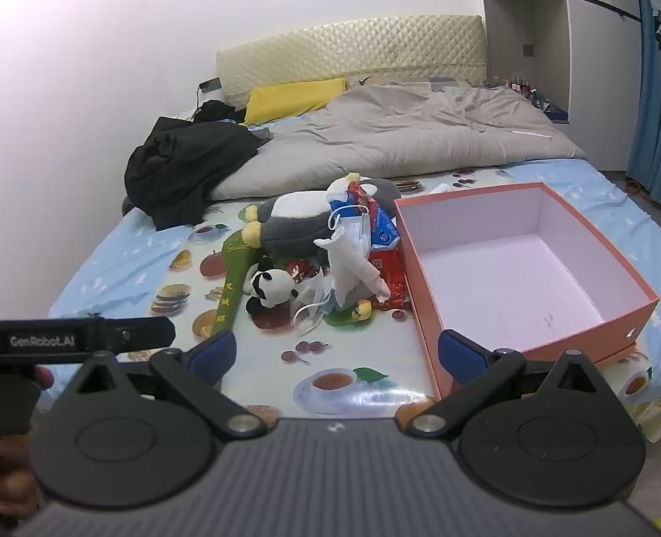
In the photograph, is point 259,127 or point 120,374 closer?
point 120,374

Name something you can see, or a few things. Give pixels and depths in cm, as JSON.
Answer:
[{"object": "big grey-and-white plush", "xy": [299, 224], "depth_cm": 57.2}, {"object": "small panda plush", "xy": [271, 288], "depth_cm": 48.4}, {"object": "long green stuffed mallet", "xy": [235, 279], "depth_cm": 57.3}]

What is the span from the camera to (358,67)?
1736mm

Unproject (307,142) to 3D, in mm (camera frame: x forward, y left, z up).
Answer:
(1047, 84, 440)

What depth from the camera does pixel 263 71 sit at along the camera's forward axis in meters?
1.787

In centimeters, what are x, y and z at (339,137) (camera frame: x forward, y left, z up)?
(99.7, -2.7, 44.1)

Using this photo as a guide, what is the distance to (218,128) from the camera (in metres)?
1.012

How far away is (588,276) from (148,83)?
245.1 cm

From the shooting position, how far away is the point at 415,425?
2.27 inches

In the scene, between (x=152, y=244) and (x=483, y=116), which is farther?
(x=483, y=116)

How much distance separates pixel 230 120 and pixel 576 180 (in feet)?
6.287

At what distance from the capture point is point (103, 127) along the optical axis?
4.296 feet

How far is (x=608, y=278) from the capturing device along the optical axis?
1.111ft

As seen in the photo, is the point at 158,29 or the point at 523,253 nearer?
the point at 523,253

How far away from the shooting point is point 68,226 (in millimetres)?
1132

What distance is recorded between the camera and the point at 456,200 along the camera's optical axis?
1.705 feet

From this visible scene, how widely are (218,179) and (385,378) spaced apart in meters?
0.777

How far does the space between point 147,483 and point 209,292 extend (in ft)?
1.992
